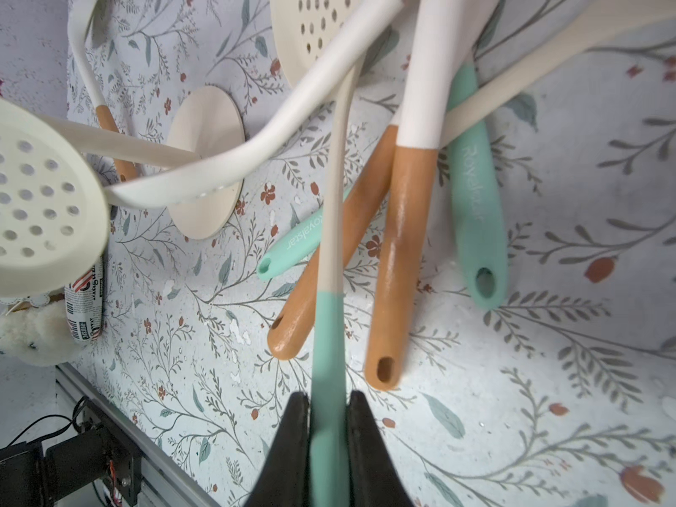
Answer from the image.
Operator: What's the camera's distance to the wooden handle at [413, 162]?
Robot: 0.129m.
Operator: What's the biggest dimension of the wooden handle at [413, 162]?
Robot: 0.116m.
Operator: How much is the width of the wooden handle at [413, 162]?
Robot: 0.019m.
